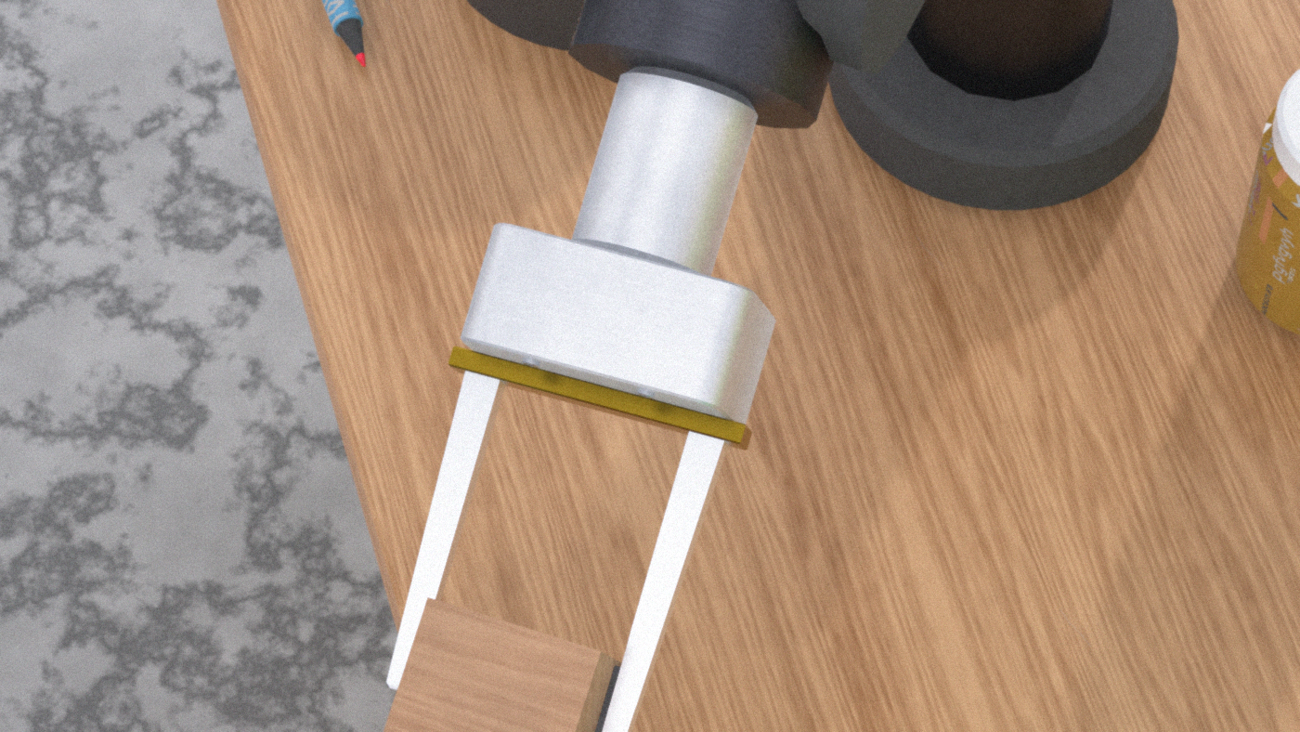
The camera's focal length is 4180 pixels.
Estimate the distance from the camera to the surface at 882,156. around 1.51 m
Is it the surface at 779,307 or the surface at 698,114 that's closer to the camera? the surface at 698,114
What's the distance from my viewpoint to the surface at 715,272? around 1.49 m
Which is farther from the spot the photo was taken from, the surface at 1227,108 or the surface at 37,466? the surface at 37,466
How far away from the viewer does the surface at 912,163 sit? around 1.50 m
